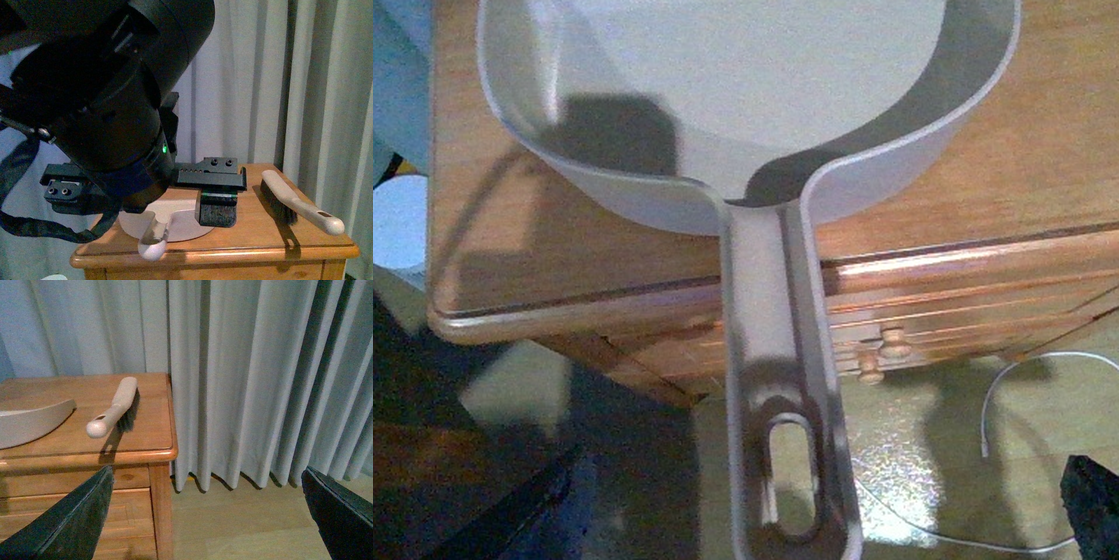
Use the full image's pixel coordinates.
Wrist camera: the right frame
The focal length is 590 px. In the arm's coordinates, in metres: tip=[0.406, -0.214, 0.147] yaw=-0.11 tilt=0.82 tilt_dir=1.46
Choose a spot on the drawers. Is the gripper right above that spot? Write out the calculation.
Drawers: pixel (892, 342)
Going straight down, the gripper lands at: (803, 493)
Gap right in the image ≈ 0.081 m
Gap up in the image ≈ 0.122 m
Image right, in the arm's axes = (cos(yaw), sin(yaw)) = (cos(-0.11), sin(-0.11)) = (0.994, -0.110)
Image up, in the arm's axes = (-sin(yaw), cos(yaw)) = (0.110, 0.994)
Move = gap right * image right + gap up * image up = 0.081 * (0.994, -0.110) + 0.122 * (0.110, 0.994) = (0.094, 0.112) m
Goal = tip + move = (0.406, -0.214) + (0.094, 0.112) = (0.500, -0.102) m
Length of the move = sqrt(0.094^2 + 0.112^2) = 0.146 m
Lined up (within 0.02 m)? 0.146 >= 0.02, so no
